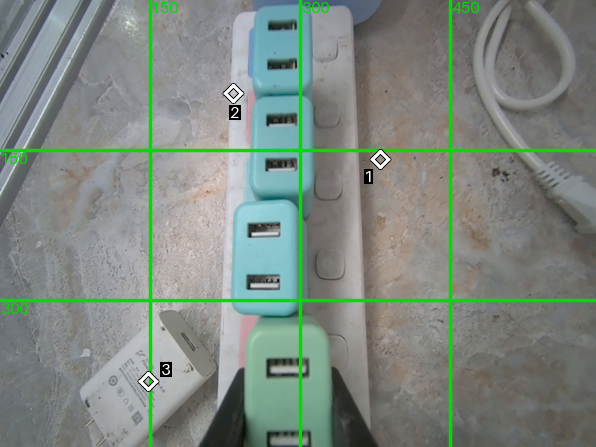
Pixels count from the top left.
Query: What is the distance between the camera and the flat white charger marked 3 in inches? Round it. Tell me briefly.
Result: About 5in from the camera.
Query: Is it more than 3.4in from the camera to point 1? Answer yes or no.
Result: yes
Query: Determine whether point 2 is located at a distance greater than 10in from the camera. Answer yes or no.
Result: no
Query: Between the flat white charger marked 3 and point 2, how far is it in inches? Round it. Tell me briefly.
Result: Roughly 7in.
